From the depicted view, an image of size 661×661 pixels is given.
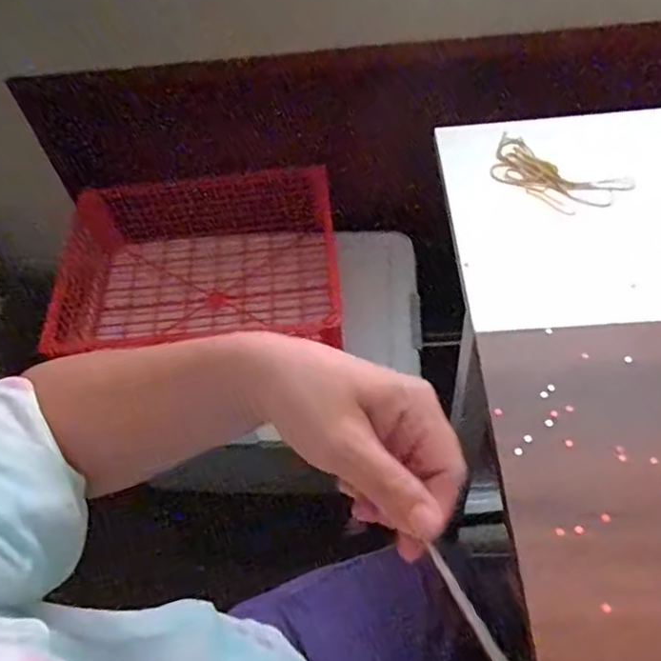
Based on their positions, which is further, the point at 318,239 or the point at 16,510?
the point at 318,239

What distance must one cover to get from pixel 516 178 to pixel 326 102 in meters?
0.34

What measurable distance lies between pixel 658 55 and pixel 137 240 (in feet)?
3.16

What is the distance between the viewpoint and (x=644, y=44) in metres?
0.95

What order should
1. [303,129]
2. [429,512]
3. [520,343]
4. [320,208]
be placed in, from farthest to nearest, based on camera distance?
[320,208] > [303,129] > [520,343] > [429,512]

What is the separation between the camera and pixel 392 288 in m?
1.21

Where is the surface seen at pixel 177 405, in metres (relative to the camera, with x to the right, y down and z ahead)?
(-0.091, 0.044, 0.354)

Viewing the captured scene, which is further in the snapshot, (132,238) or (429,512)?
(132,238)

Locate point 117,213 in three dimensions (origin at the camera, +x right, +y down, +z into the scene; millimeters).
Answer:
(-381, -209, 1056)

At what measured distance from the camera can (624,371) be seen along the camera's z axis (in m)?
0.47

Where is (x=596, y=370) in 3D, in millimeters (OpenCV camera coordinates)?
(212, 32, 471)

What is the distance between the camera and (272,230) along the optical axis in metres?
1.11

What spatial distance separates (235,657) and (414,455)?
1.108 feet

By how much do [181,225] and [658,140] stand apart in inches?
30.56

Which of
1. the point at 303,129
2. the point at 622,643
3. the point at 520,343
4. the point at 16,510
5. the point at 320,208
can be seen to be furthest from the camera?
the point at 320,208

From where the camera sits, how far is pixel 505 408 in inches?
17.99

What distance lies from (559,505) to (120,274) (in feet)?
3.07

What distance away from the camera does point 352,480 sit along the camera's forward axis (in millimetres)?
263

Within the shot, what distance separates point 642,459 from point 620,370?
0.250 feet

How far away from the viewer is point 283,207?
41.94 inches

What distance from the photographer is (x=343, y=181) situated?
40.46 inches

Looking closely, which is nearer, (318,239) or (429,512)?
(429,512)

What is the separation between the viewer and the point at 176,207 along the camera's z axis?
3.414 feet
